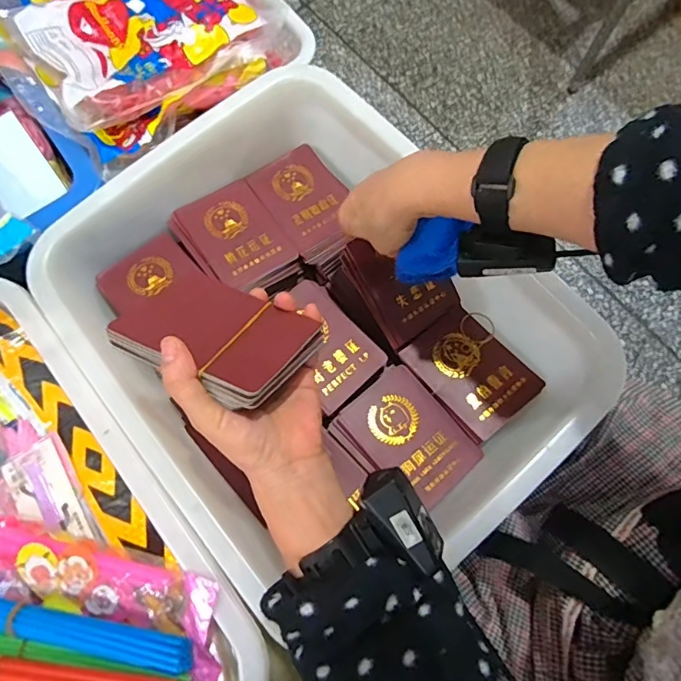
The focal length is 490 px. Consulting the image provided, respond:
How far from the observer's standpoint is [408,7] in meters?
1.339

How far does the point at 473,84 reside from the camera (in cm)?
126.3

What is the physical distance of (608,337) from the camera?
403mm

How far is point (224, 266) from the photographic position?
511 mm

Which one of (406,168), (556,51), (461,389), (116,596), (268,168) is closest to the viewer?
(406,168)

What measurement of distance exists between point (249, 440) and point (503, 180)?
0.749 feet

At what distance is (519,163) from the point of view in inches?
12.32

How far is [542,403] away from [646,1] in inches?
54.45

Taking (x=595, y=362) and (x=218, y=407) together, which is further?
(x=595, y=362)

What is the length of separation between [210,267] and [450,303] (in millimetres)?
252

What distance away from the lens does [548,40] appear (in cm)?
129.3

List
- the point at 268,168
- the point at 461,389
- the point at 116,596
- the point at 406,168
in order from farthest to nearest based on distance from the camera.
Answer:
the point at 268,168 > the point at 461,389 > the point at 116,596 > the point at 406,168

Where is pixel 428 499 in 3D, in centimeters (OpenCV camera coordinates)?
(8.2, 14.8, 45.7)

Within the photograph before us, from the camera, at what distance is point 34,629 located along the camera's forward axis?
1.274 ft

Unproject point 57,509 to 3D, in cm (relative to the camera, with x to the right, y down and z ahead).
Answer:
(-26.8, 15.9, 46.6)

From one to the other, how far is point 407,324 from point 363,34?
44.86 inches

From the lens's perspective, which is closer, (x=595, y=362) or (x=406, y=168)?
(x=406, y=168)

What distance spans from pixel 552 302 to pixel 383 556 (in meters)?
0.253

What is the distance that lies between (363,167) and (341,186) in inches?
1.44

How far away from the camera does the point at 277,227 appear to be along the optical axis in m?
0.532

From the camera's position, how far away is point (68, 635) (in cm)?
38.4

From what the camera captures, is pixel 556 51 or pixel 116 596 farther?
pixel 556 51

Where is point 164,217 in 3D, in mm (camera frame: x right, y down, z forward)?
(-190, -132, 533)
